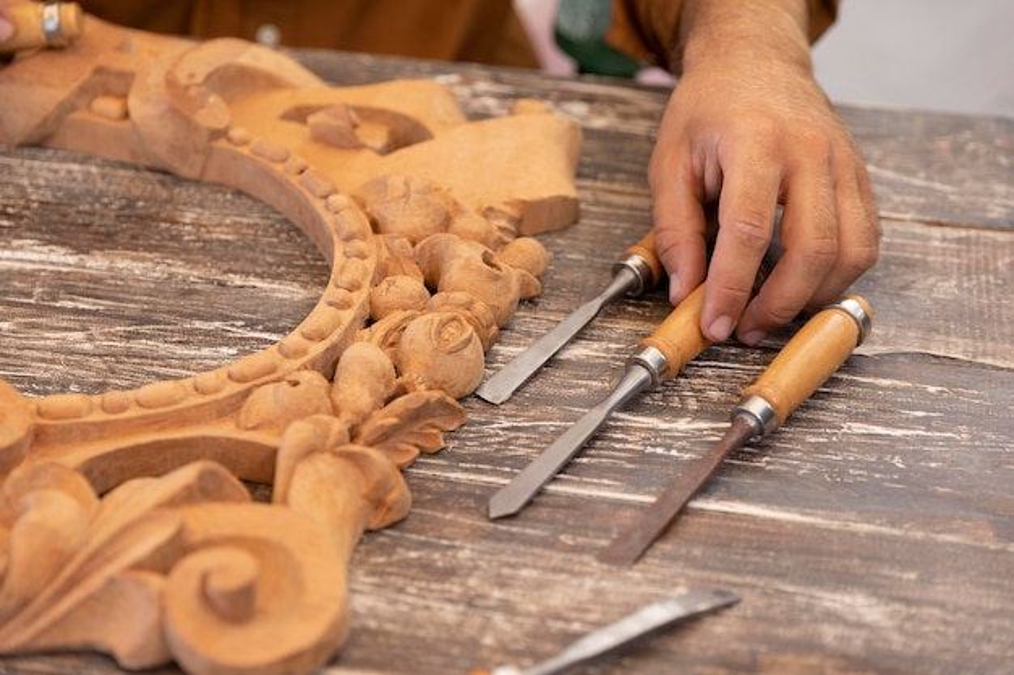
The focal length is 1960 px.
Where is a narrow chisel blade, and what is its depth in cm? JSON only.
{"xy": [566, 447], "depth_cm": 83.6}
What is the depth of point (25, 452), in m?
0.79
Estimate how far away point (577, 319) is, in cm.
92.4
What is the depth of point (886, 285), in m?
0.99
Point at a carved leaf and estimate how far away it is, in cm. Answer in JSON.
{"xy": [410, 426], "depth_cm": 84.0}
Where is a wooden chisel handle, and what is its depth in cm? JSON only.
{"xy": [812, 356], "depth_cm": 87.7}
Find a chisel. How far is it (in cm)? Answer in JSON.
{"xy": [757, 411], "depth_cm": 84.9}
